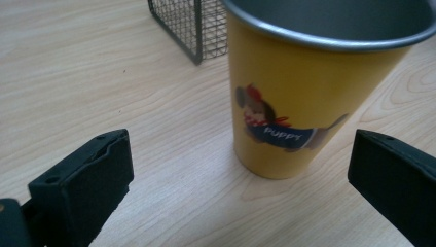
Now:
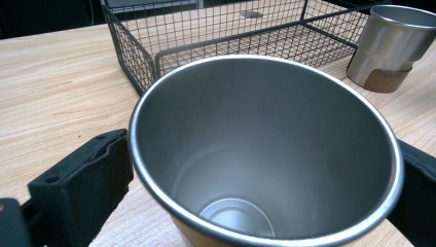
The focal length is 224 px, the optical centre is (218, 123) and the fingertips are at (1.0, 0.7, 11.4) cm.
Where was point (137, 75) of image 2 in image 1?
[168, 21]
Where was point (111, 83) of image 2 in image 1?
[144, 28]
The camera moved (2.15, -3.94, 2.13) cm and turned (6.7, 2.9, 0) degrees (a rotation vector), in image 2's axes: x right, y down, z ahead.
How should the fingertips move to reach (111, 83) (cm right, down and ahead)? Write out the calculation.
In image 1: (144, 28)
Lens distortion: small
With the camera's turn undone = (144, 28) rotated by (-6.7, -2.9, 0) degrees = (135, 56)
Shift in y = 56 - 83 = -27 px
Pixels from centre = 56 - 123 = -67 px
Depth = (focal length * move down - pixels from centre * move ahead) / shift = (224 * (-3.94) - (-67) * 2.13) / (-27) = (-882.56 - (-142.71)) / (-27) = -739.85 / (-27) = 27.4 cm
Right of the camera = (x - centre x) * depth / focal length = (111 - 218) * 27.4 / 224 = -13.1 cm
Down from the camera = (y - centre y) * depth / focal length = (83 - 123) * 27.4 / 224 = -4.9 cm
Offset = (right, down, depth) - fingertips = (-13.1, -4.9, 27.4) - (1.0, 0.7, 11.4) = (-14.1, -5.6, 16.0) cm
Between the fingers? no
